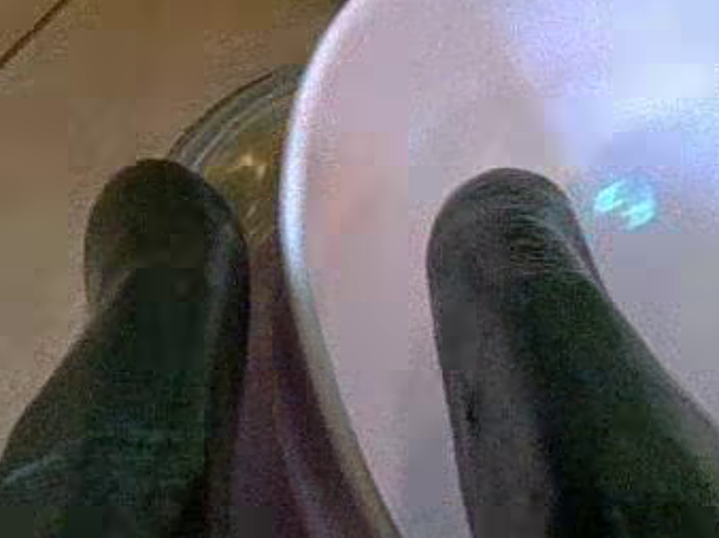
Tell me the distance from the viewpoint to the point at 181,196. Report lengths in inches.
approximately 3.6 in
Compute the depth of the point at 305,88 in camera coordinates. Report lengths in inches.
approximately 4.1 in
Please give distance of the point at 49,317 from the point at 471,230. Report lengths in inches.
approximately 3.2 in
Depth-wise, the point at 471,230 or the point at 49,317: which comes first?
the point at 471,230
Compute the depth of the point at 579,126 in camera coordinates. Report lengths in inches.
approximately 6.6 in
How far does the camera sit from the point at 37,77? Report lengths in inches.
approximately 6.6 in
